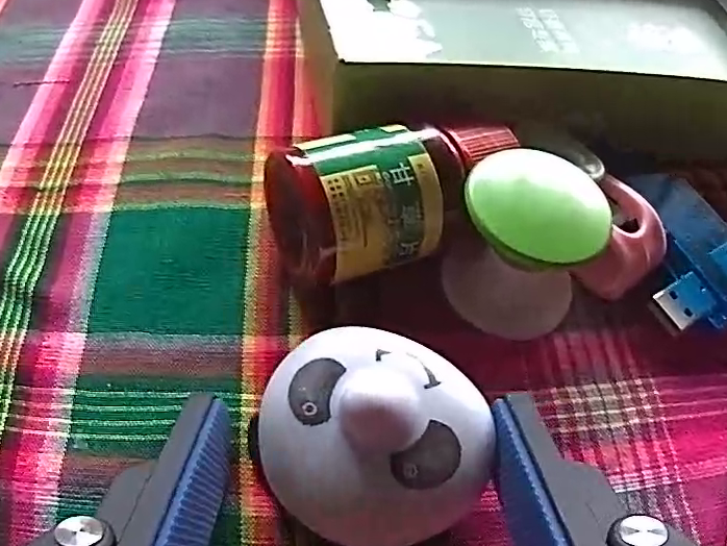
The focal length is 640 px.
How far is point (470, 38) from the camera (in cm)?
21.9
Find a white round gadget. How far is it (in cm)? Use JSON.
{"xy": [376, 435], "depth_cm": 9.8}
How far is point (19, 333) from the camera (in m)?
0.134
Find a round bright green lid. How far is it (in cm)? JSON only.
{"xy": [532, 204], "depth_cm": 13.1}
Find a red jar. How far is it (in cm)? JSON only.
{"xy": [370, 199], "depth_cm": 12.8}
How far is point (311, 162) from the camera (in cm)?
12.8
